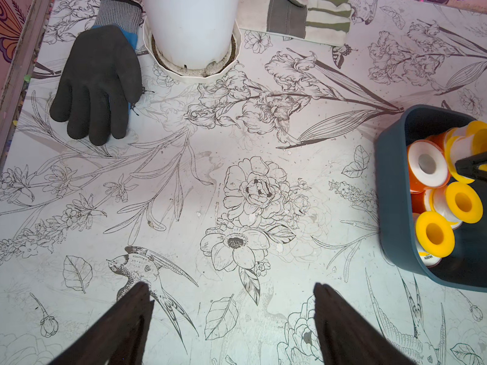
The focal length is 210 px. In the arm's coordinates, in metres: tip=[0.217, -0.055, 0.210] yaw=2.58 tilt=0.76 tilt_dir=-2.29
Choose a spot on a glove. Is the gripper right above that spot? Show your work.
Glove: pixel (100, 82)
Spot straight below the gripper: (213, 260)
Error right in the image ≈ -0.174 m
Error up in the image ≈ 0.235 m
Image right, in the arm's axes = (cos(yaw), sin(yaw)) = (cos(2.58), sin(2.58)) = (-0.846, 0.533)
Image up, in the arm's axes = (-sin(yaw), cos(yaw)) = (-0.533, -0.846)
Move = error right × image right + error up × image up = -0.174 × (-0.846, 0.533) + 0.235 × (-0.533, -0.846) = (0.022, -0.292) m
New position = tip + move = (0.217, -0.055) + (0.022, -0.292) = (0.239, -0.347) m
Length of the move = √(0.022² + (-0.292)²) = 0.293 m
Lined up (within 0.02 m)? 0.293 ≥ 0.02, so no
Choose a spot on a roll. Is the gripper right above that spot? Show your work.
Roll: pixel (429, 174)
Spot straight below the gripper: (213, 260)
Error right in the image ≈ 0.316 m
Error up in the image ≈ 0.114 m
Image right, in the arm's axes = (cos(yaw), sin(yaw)) = (cos(2.58), sin(2.58)) = (-0.846, 0.533)
Image up, in the arm's axes = (-sin(yaw), cos(yaw)) = (-0.533, -0.846)
Move = error right × image right + error up × image up = 0.316 × (-0.846, 0.533) + 0.114 × (-0.533, -0.846) = (-0.328, 0.072) m
New position = tip + move = (0.217, -0.055) + (-0.328, 0.072) = (-0.111, 0.017) m
Length of the move = √((-0.328)² + 0.072²) = 0.336 m
Lined up (within 0.02 m)? 0.336 ≥ 0.02, so no
